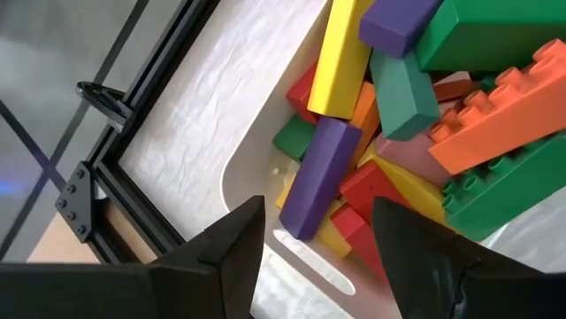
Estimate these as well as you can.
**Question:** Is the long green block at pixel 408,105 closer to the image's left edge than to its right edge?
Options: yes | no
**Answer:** no

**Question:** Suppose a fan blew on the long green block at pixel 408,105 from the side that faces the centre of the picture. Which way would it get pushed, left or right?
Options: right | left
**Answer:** right

